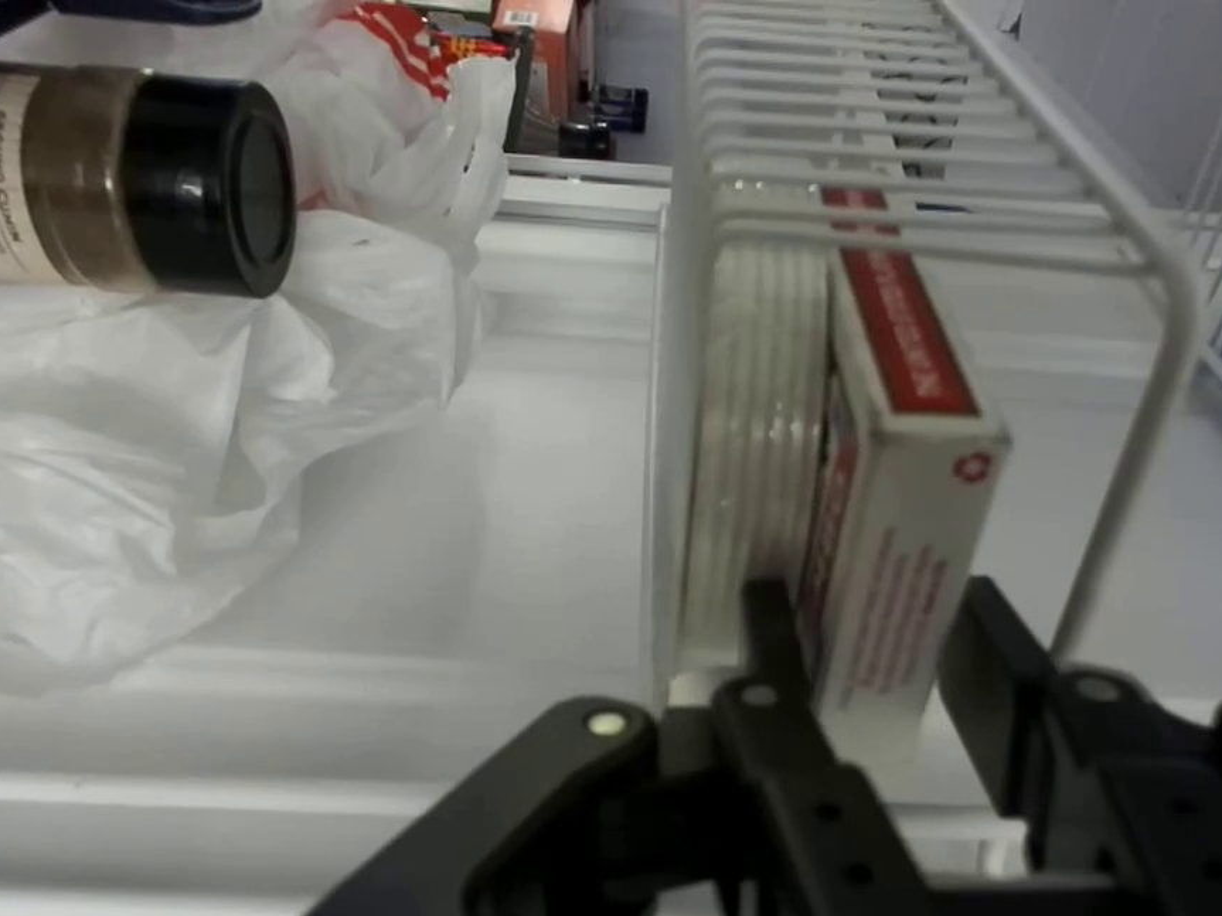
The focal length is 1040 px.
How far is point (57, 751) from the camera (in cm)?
21.1
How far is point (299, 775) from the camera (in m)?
0.213
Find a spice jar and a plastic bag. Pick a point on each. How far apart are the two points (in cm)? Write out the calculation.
Spice jar: pixel (37, 176), depth ≈ 19.7 cm
Plastic bag: pixel (125, 409), depth ≈ 22.3 cm
Gap in the image plane ≈ 4.2 cm
Depth gap = 22.3 - 19.7 = 2.6 cm
Total distance = sqrt(gap in the image plane^2 + depth gap^2) = sqrt(4.2^2 + 2.6^2) = 4.9 cm
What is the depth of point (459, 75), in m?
0.311
